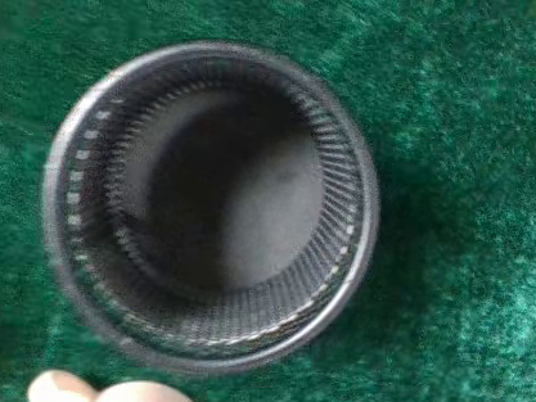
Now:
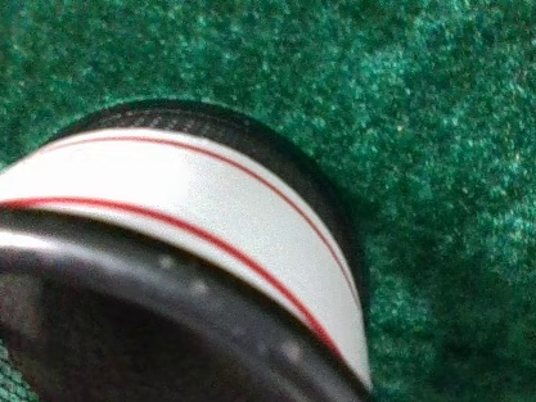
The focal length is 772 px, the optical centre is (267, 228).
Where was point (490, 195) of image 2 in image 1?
[392, 125]
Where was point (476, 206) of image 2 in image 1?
[385, 131]
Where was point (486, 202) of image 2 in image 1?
[390, 129]
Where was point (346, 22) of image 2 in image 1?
[307, 35]
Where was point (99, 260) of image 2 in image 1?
[245, 52]
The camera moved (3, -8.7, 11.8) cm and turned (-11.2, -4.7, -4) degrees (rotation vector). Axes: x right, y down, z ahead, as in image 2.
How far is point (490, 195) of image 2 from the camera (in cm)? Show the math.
Match in image 1: (392, 125)
Lens distortion: small
Corrected for the turn = (392, 125) rotated by (11.2, 4.7, 4) degrees = (478, -26)
Parallax in y = -26 - 195 = -221 px
Pixels from centre = -26 - 228 = -254 px
Depth = (focal length × move down - pixels from centre × move ahead) / parallax = (772 × (-8.7) - (-254) × 11.8) / (-221) = (-6716.4 - (-2997.2)) / (-221) = -3719.2 / (-221) = 16.8 cm
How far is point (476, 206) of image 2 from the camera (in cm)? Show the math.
Match in image 1: (385, 131)
Lens distortion: small
Corrected for the turn = (385, 131) rotated by (11.2, 4.7, 4) degrees = (470, -20)
Parallax in y = -20 - 206 = -226 px
Pixels from centre = -20 - 228 = -248 px
Depth = (focal length × move down - pixels from centre × move ahead) / parallax = (772 × (-8.7) - (-248) × 11.8) / (-226) = (-6716.4 - (-2926.4)) / (-226) = -3790 / (-226) = 16.8 cm
